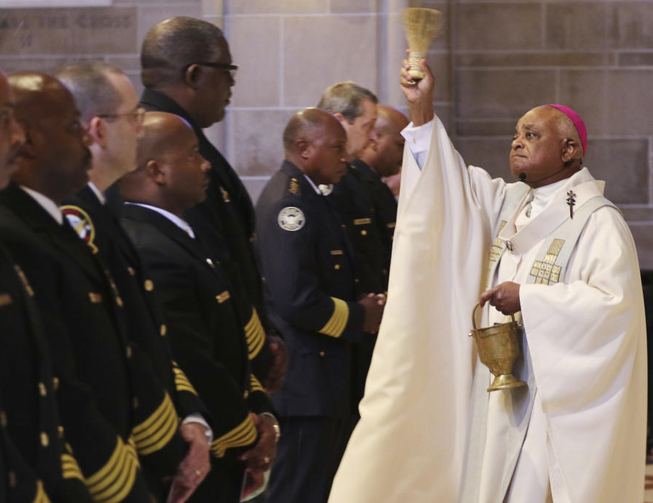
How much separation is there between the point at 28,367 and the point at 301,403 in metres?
5.59

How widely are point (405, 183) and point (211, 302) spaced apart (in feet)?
8.38

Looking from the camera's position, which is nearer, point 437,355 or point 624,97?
point 437,355

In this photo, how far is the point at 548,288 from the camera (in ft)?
25.8

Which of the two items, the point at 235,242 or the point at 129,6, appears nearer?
the point at 235,242

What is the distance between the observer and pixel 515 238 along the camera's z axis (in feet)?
27.6

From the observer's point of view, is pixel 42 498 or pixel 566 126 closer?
pixel 42 498

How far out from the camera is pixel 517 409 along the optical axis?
8.15 metres

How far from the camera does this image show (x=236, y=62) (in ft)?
46.3

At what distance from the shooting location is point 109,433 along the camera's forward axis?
14.8 feet

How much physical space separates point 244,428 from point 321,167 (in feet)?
12.5

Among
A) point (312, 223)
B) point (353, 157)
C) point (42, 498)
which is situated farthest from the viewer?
point (353, 157)

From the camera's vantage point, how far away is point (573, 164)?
8556 mm

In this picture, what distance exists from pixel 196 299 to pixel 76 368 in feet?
5.31

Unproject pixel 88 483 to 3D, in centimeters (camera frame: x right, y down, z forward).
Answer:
(-50, 49, 449)

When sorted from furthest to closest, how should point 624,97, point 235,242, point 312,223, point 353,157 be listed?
point 624,97 > point 353,157 > point 312,223 > point 235,242

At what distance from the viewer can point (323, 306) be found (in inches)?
373

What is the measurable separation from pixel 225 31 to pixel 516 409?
20.8ft

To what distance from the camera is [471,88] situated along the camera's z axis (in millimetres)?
18332

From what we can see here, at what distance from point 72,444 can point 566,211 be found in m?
4.17

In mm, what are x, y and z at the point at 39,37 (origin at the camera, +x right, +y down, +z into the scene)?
(-1882, -1406, 14066)

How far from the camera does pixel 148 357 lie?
5.25 m

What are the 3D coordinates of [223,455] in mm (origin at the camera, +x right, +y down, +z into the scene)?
(-312, 618, 6495)
